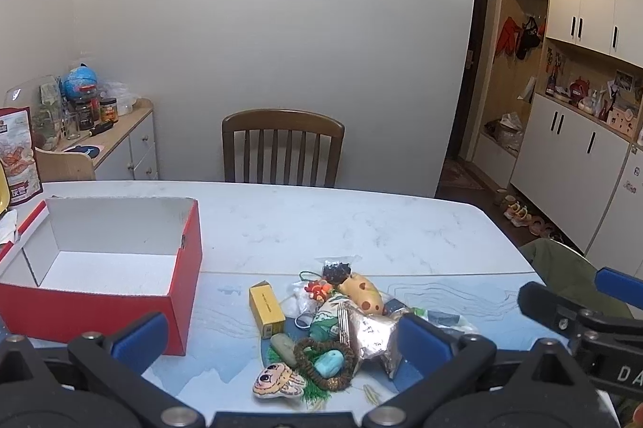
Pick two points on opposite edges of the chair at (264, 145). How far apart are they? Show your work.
Real size ~ 43.9 cm
Endpoints: (222, 143), (340, 150)
Size in the image = sqrt((340 - 222)**2 + (150 - 143)**2) = 118 px
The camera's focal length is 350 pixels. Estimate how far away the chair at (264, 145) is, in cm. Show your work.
Distance = focal length * real size / size in the image = 350 * 43.9 / 118 = 130.2 cm
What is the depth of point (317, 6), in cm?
110.7
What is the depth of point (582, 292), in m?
0.55
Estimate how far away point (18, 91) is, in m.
0.69
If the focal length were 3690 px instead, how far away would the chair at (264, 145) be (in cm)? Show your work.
Distance = focal length * real size / size in the image = 3690 * 43.9 / 118 = 1372.8 cm
